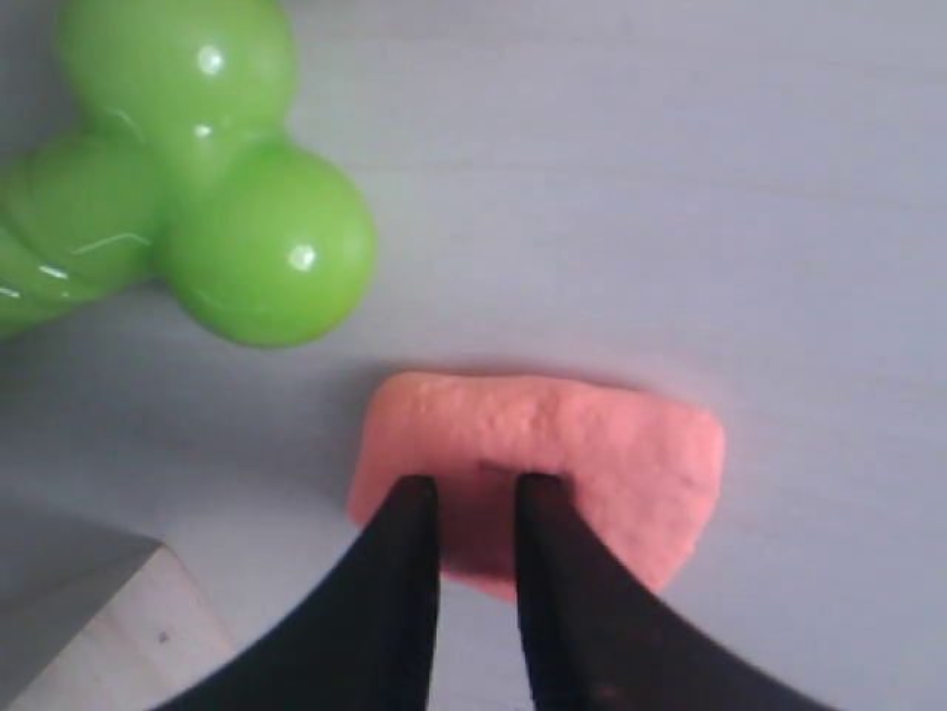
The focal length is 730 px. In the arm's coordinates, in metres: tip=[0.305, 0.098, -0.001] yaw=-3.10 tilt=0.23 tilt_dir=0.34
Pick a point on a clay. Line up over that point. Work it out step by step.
Clay: pixel (607, 446)
Going straight down, the gripper lands at: (480, 532)
Offset right in the picture ≈ 0.019 m
Offset up in the picture ≈ 0.018 m
Picture right, in the arm's axes = (cos(yaw), sin(yaw)) = (cos(-3.10), sin(-3.10)) = (-0.999, -0.042)
Picture up, in the arm's axes = (-sin(yaw), cos(yaw)) = (0.042, -0.999)
Move = offset right × picture right + offset up × picture up = 0.019 × (-0.999, -0.042) + 0.018 × (0.042, -0.999) = (-0.018, -0.019) m
New position = tip + move = (0.305, 0.098) + (-0.018, -0.019) = (0.287, 0.079) m
Length of the move = √((-0.018)² + (-0.019)²) = 0.026 m
Lined up before moving (within 0.02 m)? 0.026 ≥ 0.02, so no
